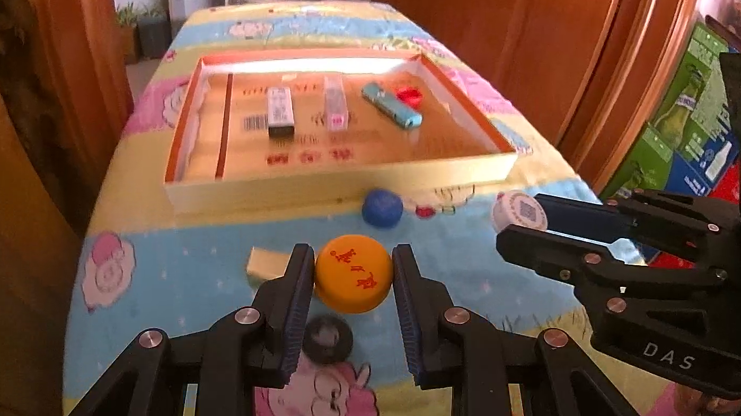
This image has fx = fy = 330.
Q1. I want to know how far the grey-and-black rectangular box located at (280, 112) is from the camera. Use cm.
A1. About 31.2 cm

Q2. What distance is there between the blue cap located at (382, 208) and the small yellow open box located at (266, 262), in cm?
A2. About 9.3 cm

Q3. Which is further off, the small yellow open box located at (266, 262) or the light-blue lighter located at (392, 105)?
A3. The light-blue lighter

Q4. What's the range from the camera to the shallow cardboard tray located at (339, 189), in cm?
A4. About 24.7 cm

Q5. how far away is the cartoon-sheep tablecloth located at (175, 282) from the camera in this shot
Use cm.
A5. About 18.2 cm

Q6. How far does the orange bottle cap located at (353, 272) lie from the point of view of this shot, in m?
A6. About 0.114 m

